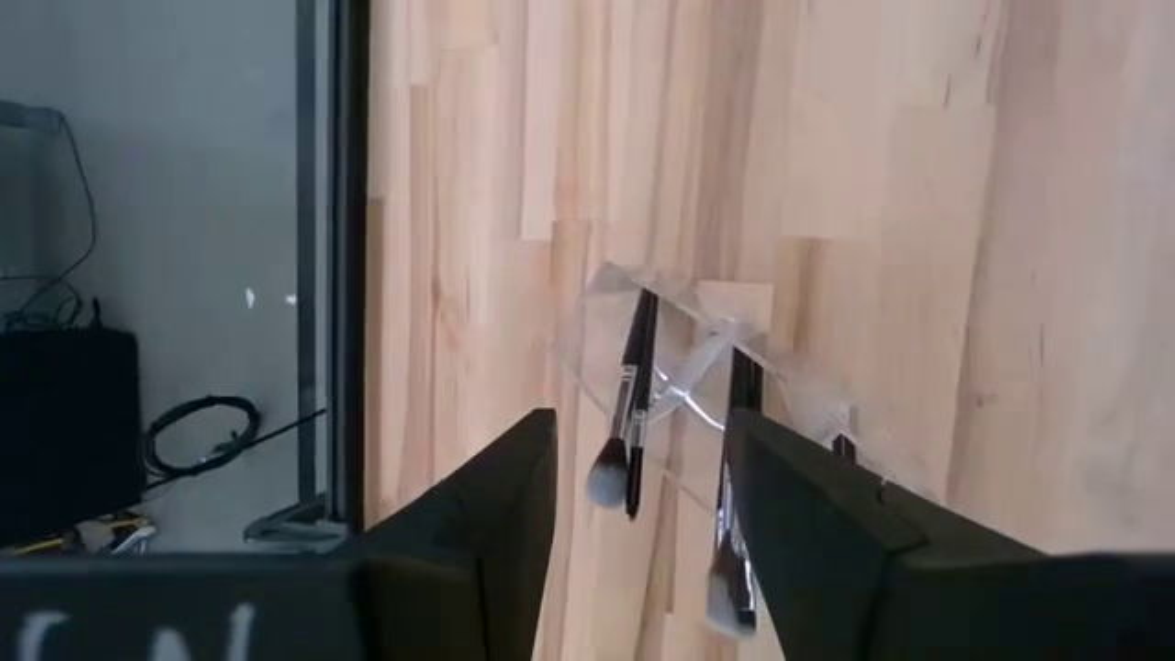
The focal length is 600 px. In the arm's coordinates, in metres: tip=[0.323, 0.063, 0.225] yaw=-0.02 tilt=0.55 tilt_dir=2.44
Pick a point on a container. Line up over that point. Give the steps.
Container: pixel (698, 358)
Going straight down, the gripper lands at: (798, 366)
Offset right in the image ~ -0.055 m
Offset up in the image ~ 0.003 m
Image right, in the arm's axes = (cos(yaw), sin(yaw)) = (cos(-0.02), sin(-0.02)) = (1.000, -0.020)
Image up, in the arm's axes = (-sin(yaw), cos(yaw)) = (0.020, 1.000)
Move = offset right * image right + offset up * image up = -0.055 * (1.000, -0.020) + 0.003 * (0.020, 1.000) = (-0.055, 0.004) m
Goal = tip + move = (0.323, 0.063) + (-0.055, 0.004) = (0.268, 0.067) m
Distance to move = sqrt((-0.055)**2 + 0.004**2) = 0.055 m
Lined up already (within 0.02 m)? 0.055 >= 0.02, so no
